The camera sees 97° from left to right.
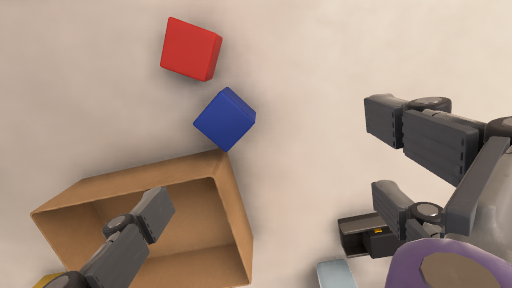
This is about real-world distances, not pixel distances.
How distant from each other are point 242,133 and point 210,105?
1.77 inches

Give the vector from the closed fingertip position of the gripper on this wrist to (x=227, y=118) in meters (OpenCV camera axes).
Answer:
(-0.036, -0.049, 0.098)

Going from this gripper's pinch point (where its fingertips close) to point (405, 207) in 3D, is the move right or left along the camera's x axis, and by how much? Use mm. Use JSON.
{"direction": "right", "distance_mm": 70}

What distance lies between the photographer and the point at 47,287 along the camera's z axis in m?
0.084

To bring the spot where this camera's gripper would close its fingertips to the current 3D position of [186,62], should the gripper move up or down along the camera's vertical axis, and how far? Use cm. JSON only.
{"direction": "up", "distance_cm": 10.6}

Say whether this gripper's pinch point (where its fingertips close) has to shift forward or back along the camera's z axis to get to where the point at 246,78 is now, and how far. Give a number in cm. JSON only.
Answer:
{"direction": "forward", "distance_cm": 13.2}

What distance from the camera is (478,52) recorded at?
0.262 m

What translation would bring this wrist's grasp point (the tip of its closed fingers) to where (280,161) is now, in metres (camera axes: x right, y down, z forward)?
(0.028, 0.002, 0.168)

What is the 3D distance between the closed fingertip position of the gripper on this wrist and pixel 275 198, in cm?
19.9

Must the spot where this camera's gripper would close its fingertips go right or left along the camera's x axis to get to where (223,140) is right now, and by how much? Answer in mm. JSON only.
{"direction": "left", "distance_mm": 42}

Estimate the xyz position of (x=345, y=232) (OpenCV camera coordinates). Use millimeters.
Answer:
(124, 122, 315)

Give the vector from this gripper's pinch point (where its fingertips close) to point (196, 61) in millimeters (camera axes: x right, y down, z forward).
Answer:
(-67, -107, 89)

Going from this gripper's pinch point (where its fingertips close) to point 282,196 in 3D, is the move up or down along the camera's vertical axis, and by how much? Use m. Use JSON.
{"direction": "down", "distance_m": 0.054}

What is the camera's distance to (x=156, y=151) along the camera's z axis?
313mm

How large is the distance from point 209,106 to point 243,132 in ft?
0.148

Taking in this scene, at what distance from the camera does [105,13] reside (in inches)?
10.11

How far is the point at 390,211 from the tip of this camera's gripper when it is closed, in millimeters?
72

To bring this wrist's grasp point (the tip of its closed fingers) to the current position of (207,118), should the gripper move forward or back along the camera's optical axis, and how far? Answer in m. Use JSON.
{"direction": "forward", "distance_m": 0.099}

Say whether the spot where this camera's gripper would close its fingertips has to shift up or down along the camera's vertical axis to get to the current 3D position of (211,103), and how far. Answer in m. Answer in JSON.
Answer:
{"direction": "up", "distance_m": 0.065}

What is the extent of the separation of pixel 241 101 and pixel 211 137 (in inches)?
2.24
